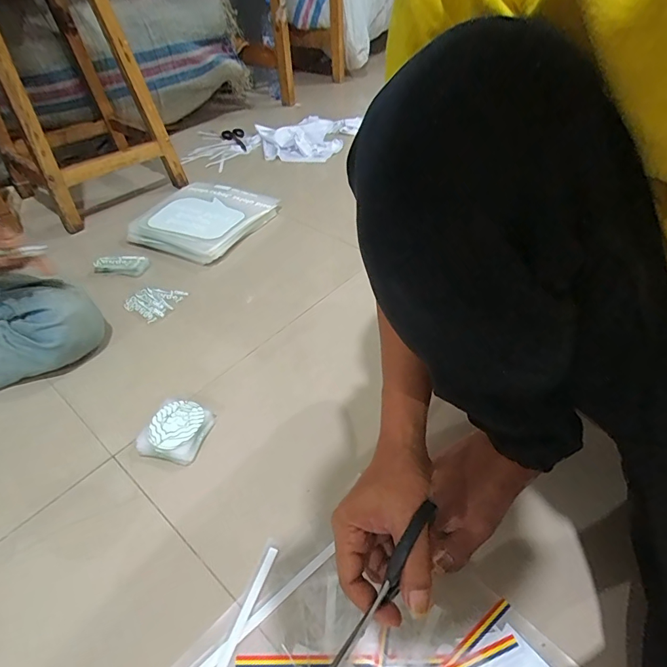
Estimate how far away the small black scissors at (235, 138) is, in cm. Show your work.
Edges: (220, 134), (246, 149)
Actual size parallel to the image plane ~ 10.2 cm
Size in pixels = sqrt((246 - 220)**2 + (149 - 134)**2) = 30 px
Focal length ~ 420 px
Distance = focal length * actual size / size in pixels = 420 * 10.2 / 30 = 142.8 cm
